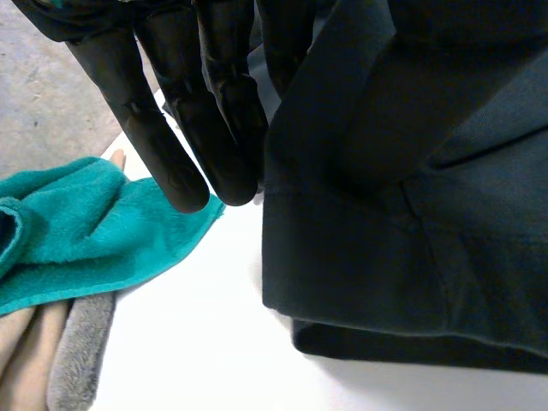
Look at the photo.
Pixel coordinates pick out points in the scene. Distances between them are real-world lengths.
Q1. Between the spot at pixel 133,362 and the spot at pixel 75,207, what's the distance?
A1. about 15.4 centimetres

Q2. Between the spot at pixel 34,41 and the spot at pixel 259,370, what's the distance?
A2. about 55.2 centimetres

Q3. Between the spot at pixel 21,185 and the spot at pixel 137,169, what's the distance?
A3. about 12.5 centimetres

Q4. Which lies at a shorter distance from the camera: the spot at pixel 133,362 or the spot at pixel 137,169?
A4. the spot at pixel 133,362

Q5. What depth does the camera see the spot at pixel 21,185 at?
A5. about 37.6 centimetres

Q6. From this vantage point, how far off is the spot at pixel 259,370?
A6. about 17.7 centimetres

Q7. Estimate the distance from the camera to the spot at pixel 75,207.
A7. about 30.4 centimetres

